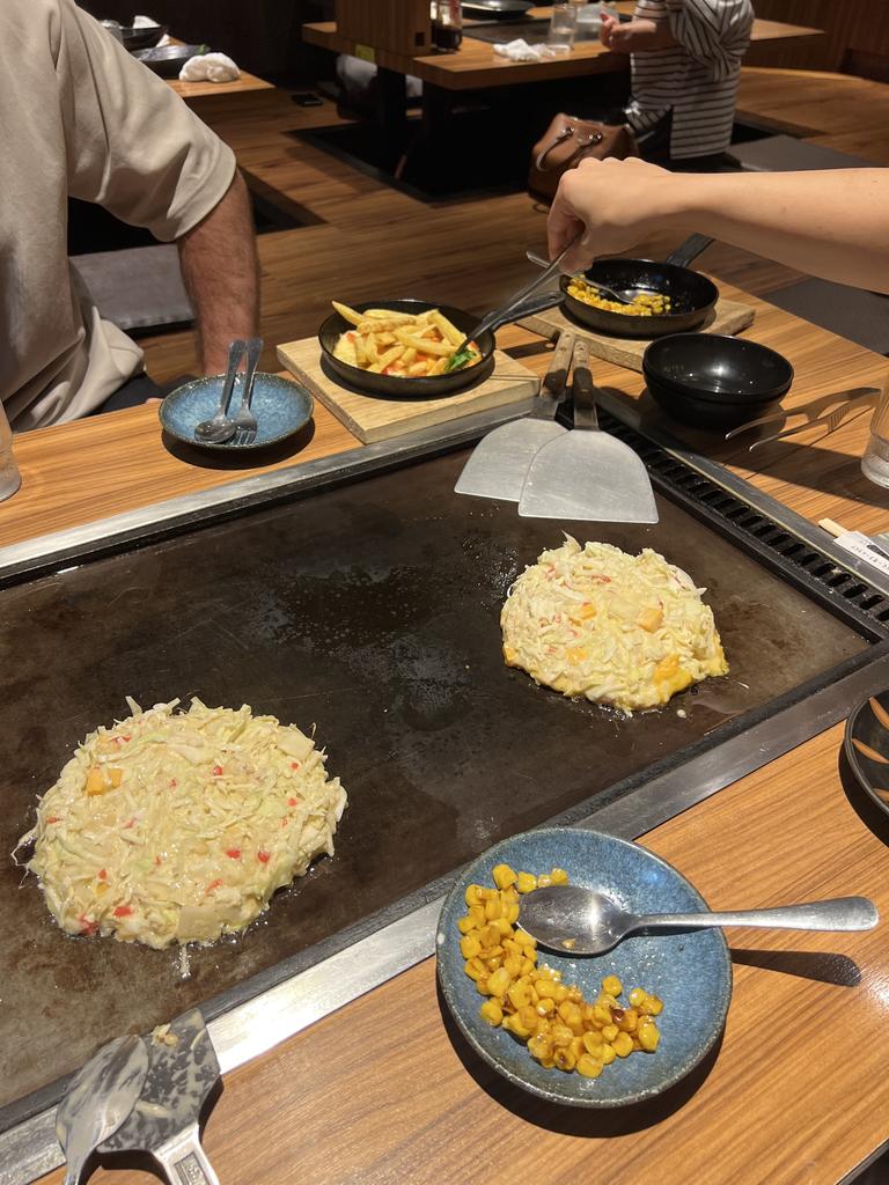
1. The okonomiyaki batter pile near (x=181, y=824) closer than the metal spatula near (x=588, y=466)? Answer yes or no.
Yes
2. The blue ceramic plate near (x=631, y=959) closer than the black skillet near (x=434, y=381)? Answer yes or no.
Yes
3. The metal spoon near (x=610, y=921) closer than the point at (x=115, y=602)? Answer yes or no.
Yes
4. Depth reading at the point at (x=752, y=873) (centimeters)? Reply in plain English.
Maybe 66 centimeters.
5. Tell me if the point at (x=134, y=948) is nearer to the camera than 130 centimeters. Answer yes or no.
Yes
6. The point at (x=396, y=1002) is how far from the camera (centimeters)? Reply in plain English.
Approximately 60 centimeters.
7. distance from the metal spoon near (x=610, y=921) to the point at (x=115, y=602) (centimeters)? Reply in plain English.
42 centimeters
